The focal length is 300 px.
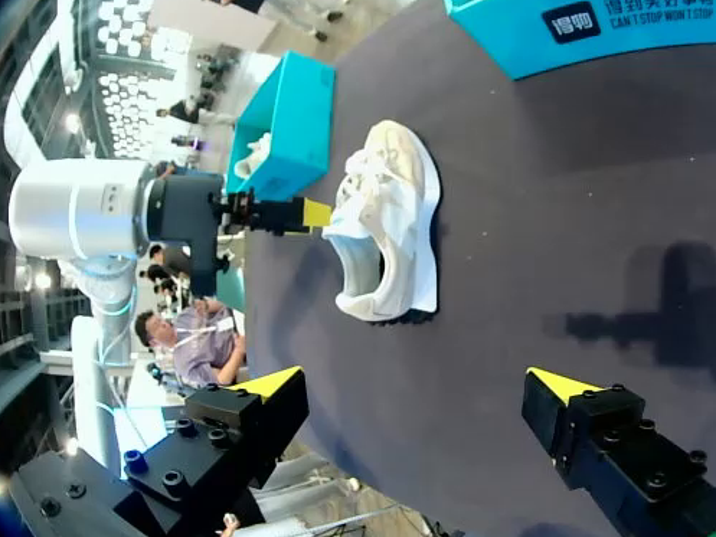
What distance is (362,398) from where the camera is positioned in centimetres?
50.7

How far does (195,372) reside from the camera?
1.610 meters

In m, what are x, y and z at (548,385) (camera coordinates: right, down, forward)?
(0.063, 0.041, 0.082)

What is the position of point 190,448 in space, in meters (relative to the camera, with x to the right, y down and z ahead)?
(-0.043, 0.043, 0.056)

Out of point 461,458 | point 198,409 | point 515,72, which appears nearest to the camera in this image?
point 198,409

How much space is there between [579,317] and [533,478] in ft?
0.692

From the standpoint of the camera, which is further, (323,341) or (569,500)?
(323,341)

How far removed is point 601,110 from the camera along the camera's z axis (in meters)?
0.210

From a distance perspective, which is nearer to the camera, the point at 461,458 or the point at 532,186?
the point at 532,186

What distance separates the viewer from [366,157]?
38.4cm

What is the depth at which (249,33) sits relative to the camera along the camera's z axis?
4394mm

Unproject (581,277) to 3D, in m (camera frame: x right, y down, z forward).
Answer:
(0.218, 0.010, 0.240)

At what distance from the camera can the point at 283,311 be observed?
767mm

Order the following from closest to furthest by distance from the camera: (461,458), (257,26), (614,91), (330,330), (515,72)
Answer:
(614,91) → (515,72) → (461,458) → (330,330) → (257,26)

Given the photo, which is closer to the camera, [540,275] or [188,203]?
[188,203]

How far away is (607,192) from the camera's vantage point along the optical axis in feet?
0.709

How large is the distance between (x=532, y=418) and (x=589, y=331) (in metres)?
0.212

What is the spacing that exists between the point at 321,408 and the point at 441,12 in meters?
0.833

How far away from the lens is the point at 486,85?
1.070ft

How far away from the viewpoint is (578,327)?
240mm

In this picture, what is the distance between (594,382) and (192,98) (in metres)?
7.628

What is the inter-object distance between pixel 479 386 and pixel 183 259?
4.257 m

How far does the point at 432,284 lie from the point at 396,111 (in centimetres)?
30.1
